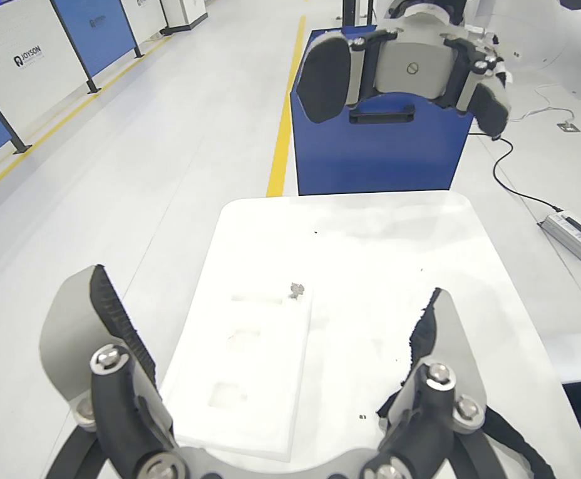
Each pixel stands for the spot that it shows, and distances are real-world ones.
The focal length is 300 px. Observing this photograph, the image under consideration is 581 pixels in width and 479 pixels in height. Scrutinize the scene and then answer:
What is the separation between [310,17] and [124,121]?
3.54 metres

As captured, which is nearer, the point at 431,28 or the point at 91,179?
the point at 431,28

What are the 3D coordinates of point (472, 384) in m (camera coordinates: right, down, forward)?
(0.053, 0.042, 0.083)

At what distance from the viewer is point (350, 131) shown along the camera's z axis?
74.7 cm

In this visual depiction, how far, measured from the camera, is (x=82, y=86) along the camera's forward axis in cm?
380.5

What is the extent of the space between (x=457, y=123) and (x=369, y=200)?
248 mm

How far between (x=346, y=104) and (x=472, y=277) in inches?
17.81

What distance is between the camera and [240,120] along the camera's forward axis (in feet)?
8.70

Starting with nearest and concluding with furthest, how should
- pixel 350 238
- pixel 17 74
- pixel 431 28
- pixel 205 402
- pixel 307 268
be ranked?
pixel 431 28 < pixel 205 402 < pixel 307 268 < pixel 350 238 < pixel 17 74

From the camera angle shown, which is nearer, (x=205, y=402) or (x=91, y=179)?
(x=205, y=402)

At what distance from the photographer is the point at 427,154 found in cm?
75.9

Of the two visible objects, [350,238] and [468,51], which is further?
[350,238]

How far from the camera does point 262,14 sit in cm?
547.6

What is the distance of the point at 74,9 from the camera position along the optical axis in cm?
340.2

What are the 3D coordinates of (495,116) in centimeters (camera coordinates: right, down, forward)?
(13.6, -8.1, 20.8)

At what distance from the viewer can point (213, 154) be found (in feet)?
7.51

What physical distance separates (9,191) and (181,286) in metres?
2.00

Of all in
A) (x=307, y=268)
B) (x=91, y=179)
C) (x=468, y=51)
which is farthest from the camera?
(x=91, y=179)

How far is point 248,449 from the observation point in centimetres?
34.4

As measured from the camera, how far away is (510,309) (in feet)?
1.64

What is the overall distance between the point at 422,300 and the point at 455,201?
303 mm

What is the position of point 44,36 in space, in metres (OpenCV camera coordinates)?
(-2.506, -2.100, 3.020)

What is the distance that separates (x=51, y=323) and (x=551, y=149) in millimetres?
2643
